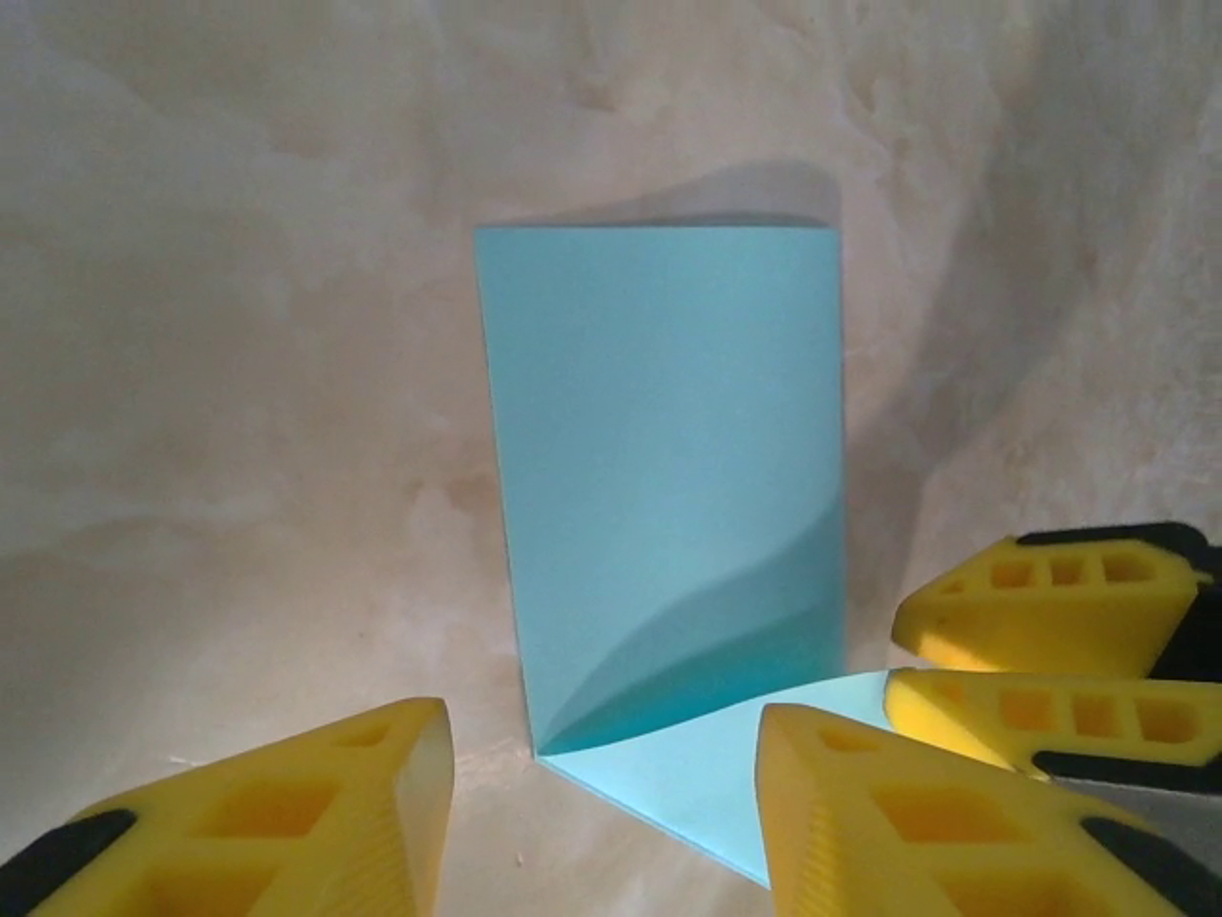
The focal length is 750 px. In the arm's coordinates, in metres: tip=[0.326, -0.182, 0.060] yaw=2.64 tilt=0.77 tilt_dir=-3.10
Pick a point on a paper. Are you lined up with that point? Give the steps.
Paper: at (663, 358)
Where the gripper would land if lowered vertically: (431, 644)
Error right in the image: about 0.051 m
Error up in the image: about 0.051 m
Image right, in the arm's axes = (cos(yaw), sin(yaw)) = (cos(2.64), sin(2.64)) = (-0.877, 0.481)
Image up, in the arm's axes = (-sin(yaw), cos(yaw)) = (-0.481, -0.877)
Move = error right * image right + error up * image up = 0.051 * (-0.877, 0.481) + 0.051 * (-0.481, -0.877) = (-0.069, -0.020) m
Goal = tip + move = (0.326, -0.182) + (-0.069, -0.020) = (0.257, -0.202) m
Length of the move = sqrt((-0.069)^2 + (-0.020)^2) = 0.072 m
Lined up (within 0.02 m)? 0.072 >= 0.02, so no
